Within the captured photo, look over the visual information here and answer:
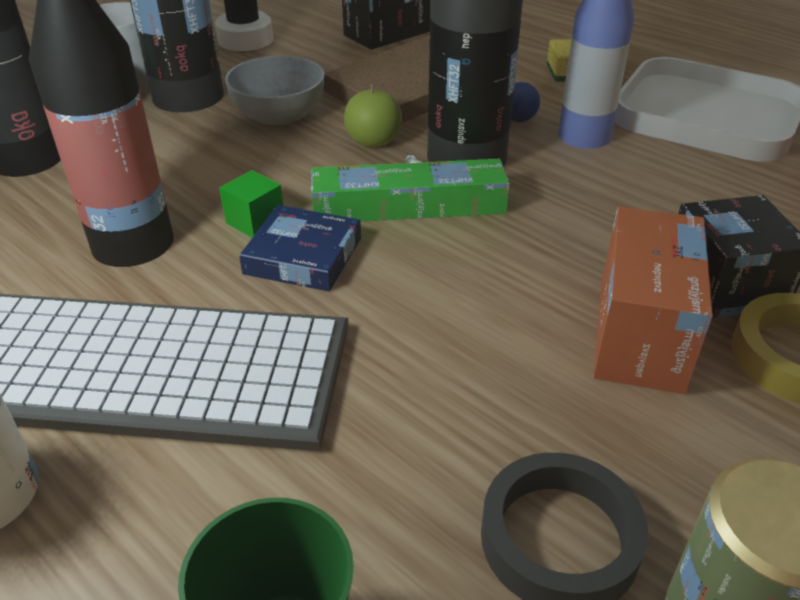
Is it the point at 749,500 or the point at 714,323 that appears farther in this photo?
the point at 714,323

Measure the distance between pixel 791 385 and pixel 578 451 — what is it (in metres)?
0.17

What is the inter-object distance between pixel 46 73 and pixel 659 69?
0.74 metres

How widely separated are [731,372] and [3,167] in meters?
0.74

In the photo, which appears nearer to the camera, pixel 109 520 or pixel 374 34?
pixel 109 520

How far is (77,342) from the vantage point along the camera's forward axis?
23.82 inches

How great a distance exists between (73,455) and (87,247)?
25.2 cm

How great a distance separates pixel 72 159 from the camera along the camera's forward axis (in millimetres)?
637

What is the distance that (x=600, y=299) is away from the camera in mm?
662

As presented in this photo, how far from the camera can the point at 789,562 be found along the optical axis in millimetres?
357

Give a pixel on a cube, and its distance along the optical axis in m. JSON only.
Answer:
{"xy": [250, 201], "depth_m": 0.713}

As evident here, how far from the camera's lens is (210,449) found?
0.55 metres

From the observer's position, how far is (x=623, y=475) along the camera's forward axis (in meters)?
0.53

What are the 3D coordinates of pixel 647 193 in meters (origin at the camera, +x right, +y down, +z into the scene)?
(0.254, -0.109, 0.797)

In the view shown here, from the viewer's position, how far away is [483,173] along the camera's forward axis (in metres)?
0.76

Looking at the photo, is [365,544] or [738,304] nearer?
[365,544]

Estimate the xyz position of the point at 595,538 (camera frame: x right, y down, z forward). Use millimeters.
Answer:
(124, 151, 492)

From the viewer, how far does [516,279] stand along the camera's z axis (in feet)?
2.27
